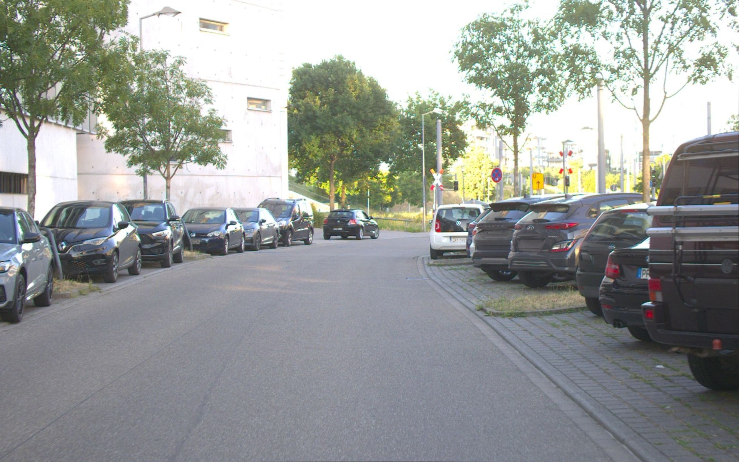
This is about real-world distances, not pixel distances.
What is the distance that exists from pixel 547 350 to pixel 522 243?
902 centimetres

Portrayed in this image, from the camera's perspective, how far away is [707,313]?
942cm

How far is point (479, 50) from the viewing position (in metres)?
34.3

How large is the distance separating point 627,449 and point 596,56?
11518mm

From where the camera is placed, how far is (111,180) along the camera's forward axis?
51.0 metres

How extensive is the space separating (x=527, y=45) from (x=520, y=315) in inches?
706

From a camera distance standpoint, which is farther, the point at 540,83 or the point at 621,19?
the point at 540,83

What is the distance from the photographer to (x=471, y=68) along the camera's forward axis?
3464cm

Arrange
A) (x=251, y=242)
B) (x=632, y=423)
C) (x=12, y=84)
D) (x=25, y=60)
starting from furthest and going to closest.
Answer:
(x=251, y=242) → (x=12, y=84) → (x=25, y=60) → (x=632, y=423)

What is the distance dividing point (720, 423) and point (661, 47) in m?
11.8

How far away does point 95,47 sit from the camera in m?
23.2

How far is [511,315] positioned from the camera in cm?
1725

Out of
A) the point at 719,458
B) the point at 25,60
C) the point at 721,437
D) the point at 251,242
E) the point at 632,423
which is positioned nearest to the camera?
the point at 719,458

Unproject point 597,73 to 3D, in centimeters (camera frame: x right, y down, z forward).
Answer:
(330, -217, 1889)

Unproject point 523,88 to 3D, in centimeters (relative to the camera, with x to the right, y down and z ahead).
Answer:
(399, -350, 3368)

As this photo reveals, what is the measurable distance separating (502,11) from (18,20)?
16.5m

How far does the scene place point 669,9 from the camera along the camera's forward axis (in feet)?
60.1

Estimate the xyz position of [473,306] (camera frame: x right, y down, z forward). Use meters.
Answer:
(1.58, 1.18, 19.53)

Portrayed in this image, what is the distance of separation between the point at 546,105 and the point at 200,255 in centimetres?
1006

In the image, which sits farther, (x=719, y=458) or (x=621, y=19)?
(x=621, y=19)

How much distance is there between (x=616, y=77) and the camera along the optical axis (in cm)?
1923

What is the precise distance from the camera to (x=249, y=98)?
57715mm

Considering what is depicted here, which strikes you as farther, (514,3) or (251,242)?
(251,242)
